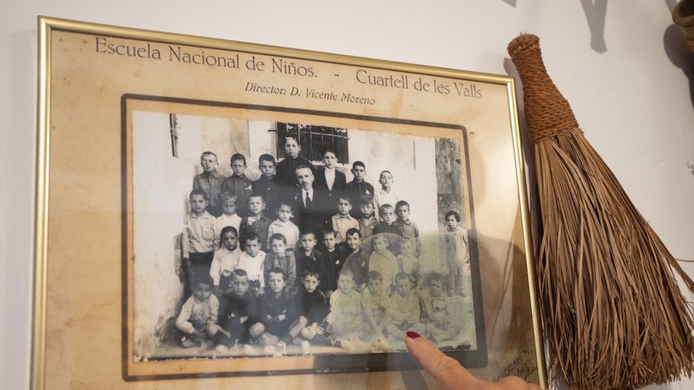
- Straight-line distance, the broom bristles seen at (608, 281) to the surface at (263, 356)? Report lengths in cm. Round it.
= 29
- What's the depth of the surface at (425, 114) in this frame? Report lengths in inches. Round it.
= 29
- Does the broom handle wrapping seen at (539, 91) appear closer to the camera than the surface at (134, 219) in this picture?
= No
